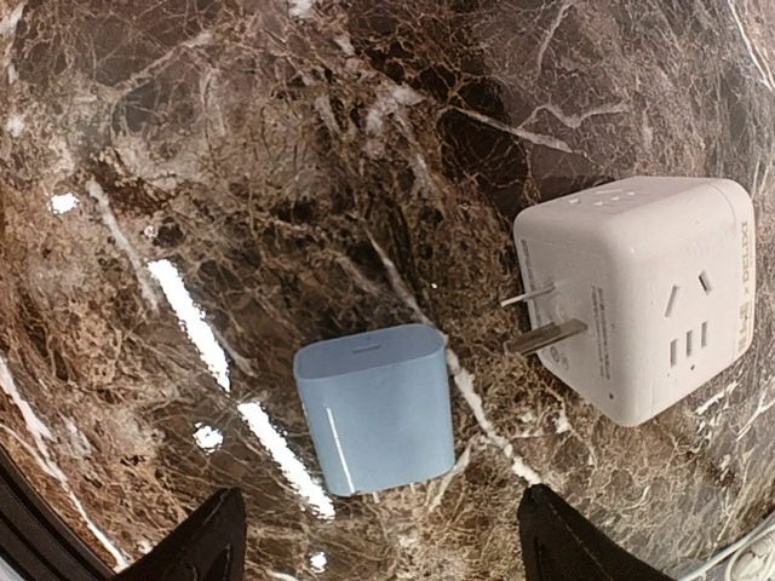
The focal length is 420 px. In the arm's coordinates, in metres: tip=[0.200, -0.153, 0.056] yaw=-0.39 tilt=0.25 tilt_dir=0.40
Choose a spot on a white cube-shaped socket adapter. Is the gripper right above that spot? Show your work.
White cube-shaped socket adapter: pixel (630, 309)
Spot straight below the gripper: (374, 464)
Error right in the image ≈ 0.054 m
Error up in the image ≈ 0.050 m
Image right, in the arm's axes = (cos(yaw), sin(yaw)) = (cos(-0.39), sin(-0.39)) = (0.925, -0.380)
Image up, in the arm's axes = (-sin(yaw), cos(yaw)) = (0.380, 0.925)
Move = error right · image right + error up · image up = 0.054 · (0.925, -0.380) + 0.050 · (0.380, 0.925) = (0.069, 0.026) m
Goal = tip + move = (0.200, -0.153) + (0.069, 0.026) = (0.269, -0.127) m
Distance to move = √(0.069² + 0.026²) = 0.074 m
Lined up (within 0.02 m)? 0.074 ≥ 0.02, so no
